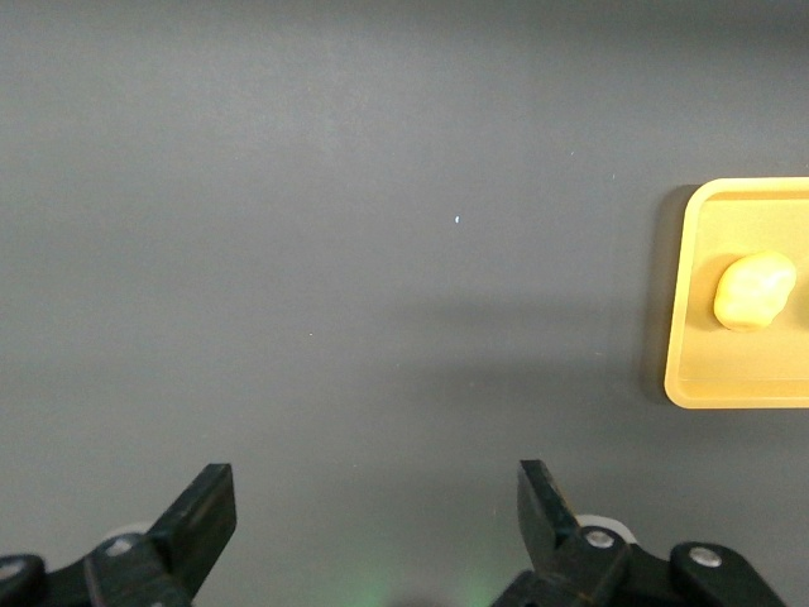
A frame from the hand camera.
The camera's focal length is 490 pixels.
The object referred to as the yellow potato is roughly 9.3 cm long.
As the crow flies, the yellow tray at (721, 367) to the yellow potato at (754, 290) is 11.4 cm.
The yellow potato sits 51.8 cm from the camera.
